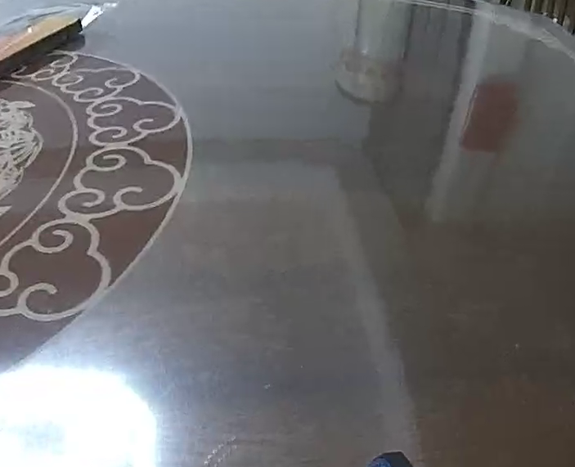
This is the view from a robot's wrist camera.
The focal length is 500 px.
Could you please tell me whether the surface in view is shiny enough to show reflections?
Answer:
Yes, the surface is glossy and shows reflections.
How far back from the lens is point (338, 24)?
Answer:
388 mm
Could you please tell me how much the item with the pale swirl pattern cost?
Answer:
I'm sorry, but its price can't be told from this photo.
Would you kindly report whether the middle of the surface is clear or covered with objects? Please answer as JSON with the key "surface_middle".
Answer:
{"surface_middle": "clear"}
Between point (509, 35) and the lamp glare seen at (53, 446), what's closest to the camera?
Answer:
the lamp glare seen at (53, 446)
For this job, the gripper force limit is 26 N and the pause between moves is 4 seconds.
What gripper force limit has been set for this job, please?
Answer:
26 N
